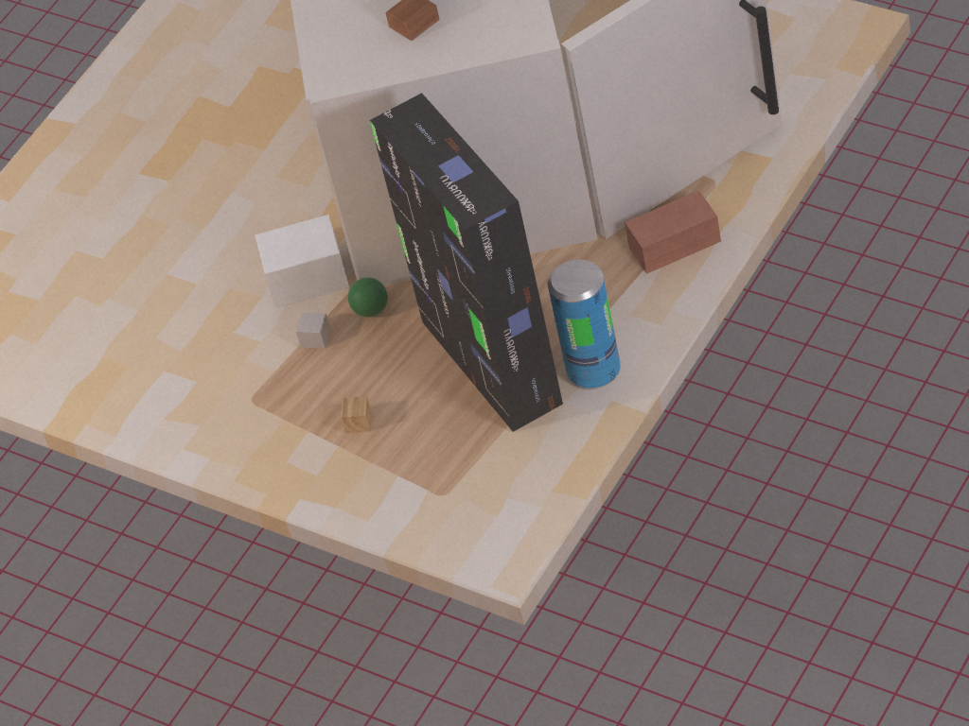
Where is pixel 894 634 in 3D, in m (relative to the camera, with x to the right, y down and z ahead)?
(0.467, 0.310, 3.647)

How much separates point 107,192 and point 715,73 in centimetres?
66.7

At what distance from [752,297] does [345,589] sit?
2.116ft

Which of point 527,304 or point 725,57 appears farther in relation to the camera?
point 725,57

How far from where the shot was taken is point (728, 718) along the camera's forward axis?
3.608 metres

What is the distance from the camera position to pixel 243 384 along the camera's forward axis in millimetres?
3162

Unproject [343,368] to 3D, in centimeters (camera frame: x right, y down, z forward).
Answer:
(-13.8, 0.5, 315.4)

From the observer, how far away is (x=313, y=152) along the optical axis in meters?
3.361

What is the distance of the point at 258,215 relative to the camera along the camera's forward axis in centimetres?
331.3

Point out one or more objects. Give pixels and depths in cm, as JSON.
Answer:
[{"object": "ball", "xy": [367, 297], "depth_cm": 316.4}]

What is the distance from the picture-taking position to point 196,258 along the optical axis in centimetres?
328.6

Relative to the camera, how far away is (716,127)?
126.47 inches

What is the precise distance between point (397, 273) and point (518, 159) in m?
0.186

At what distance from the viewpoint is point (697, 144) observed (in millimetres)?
3209

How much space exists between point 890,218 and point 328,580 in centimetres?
86.4

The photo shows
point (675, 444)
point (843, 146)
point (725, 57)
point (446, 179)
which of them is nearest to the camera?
point (446, 179)

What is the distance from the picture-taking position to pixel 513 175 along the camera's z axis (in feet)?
10.269

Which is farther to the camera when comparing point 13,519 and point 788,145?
point 13,519
